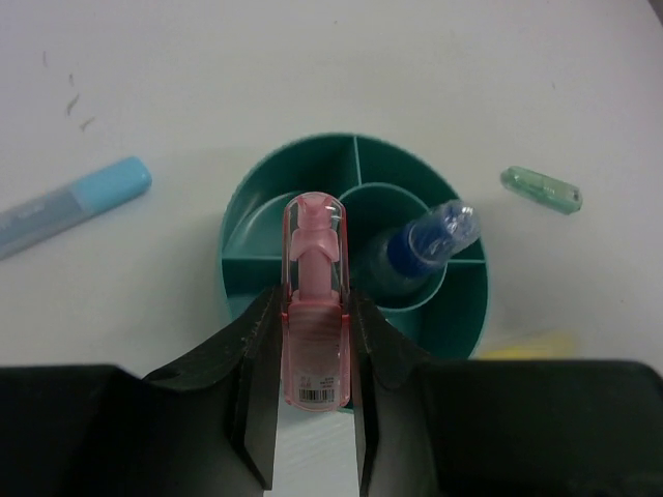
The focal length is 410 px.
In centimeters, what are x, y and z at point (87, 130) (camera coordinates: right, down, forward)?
(-17.0, -8.1, 27.6)

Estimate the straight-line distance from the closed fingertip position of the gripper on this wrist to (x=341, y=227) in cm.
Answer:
3.1

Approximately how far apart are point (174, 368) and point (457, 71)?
41.9 centimetres

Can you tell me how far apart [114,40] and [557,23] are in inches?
19.54

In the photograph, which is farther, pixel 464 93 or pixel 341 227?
pixel 464 93

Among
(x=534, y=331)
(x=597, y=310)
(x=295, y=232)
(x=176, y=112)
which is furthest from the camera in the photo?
(x=597, y=310)

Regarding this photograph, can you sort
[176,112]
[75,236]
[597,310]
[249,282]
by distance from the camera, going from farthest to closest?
1. [597,310]
2. [176,112]
3. [75,236]
4. [249,282]

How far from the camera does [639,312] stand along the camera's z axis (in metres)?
0.386

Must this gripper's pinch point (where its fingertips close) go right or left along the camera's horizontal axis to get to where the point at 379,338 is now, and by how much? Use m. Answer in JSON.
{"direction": "right", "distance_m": 0.017}

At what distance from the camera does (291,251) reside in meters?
0.152

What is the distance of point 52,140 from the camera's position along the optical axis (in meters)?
0.267

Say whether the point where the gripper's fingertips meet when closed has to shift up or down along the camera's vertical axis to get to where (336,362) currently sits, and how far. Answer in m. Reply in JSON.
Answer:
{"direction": "down", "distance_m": 0.021}

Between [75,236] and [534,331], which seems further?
[534,331]

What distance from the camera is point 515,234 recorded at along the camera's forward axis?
367 millimetres

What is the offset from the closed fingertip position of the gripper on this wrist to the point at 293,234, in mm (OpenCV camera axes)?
(-9, -24, 7)

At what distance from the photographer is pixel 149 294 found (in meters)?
0.256

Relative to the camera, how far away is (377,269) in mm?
193

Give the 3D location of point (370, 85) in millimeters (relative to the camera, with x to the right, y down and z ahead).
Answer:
(32, -149, 368)

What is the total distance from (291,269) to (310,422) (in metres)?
0.155

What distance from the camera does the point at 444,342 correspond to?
238mm

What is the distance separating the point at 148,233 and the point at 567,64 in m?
0.494

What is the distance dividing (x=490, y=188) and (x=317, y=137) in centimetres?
21.7

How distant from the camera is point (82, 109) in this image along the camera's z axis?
10.98 inches

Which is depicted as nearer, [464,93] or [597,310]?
[597,310]

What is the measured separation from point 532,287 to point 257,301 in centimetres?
30.0

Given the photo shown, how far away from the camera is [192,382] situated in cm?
6.7

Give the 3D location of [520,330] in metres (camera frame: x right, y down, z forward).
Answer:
(0.154, 0.068, 0.336)
